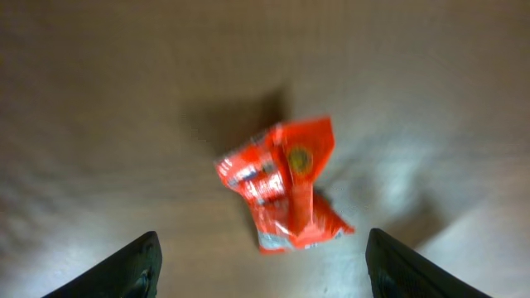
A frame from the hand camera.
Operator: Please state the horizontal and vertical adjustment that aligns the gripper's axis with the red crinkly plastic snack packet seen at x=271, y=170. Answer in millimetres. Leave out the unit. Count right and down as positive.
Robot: 5, 41
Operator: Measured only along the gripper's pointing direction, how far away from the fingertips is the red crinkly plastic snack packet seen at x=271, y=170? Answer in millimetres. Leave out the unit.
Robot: 123
